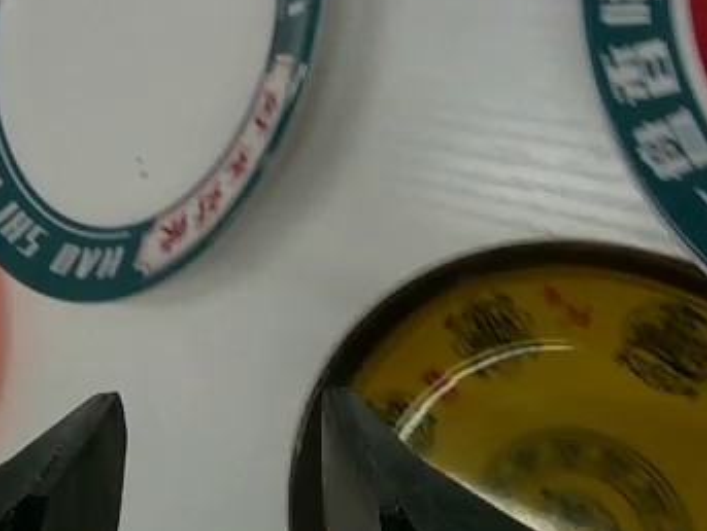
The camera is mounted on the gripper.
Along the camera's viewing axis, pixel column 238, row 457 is 10.7 inches out.
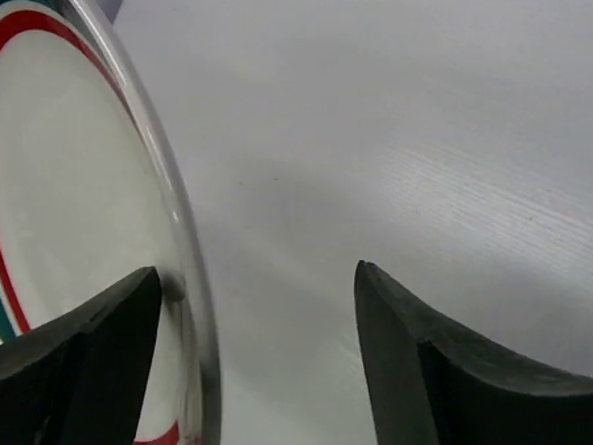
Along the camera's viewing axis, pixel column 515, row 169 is 13.9 inches out.
